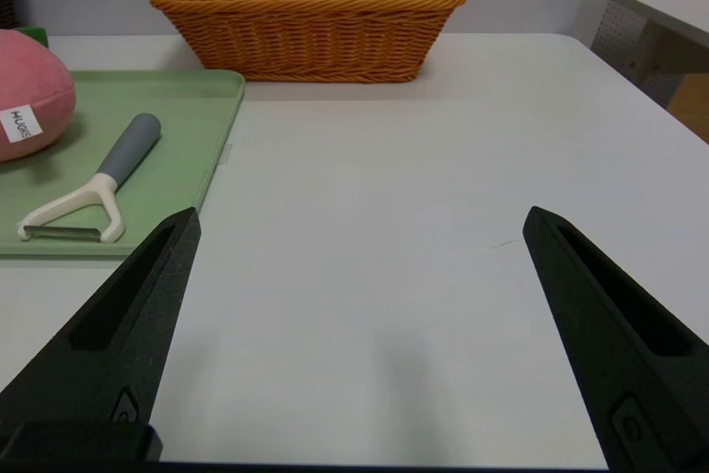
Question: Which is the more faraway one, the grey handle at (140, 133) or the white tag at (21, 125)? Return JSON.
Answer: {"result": "grey handle"}

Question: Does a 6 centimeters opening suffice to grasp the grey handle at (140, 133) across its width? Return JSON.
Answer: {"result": true}

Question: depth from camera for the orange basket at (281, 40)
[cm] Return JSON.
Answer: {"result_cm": 40.9}

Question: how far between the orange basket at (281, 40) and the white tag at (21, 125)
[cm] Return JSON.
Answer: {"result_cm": 23.4}

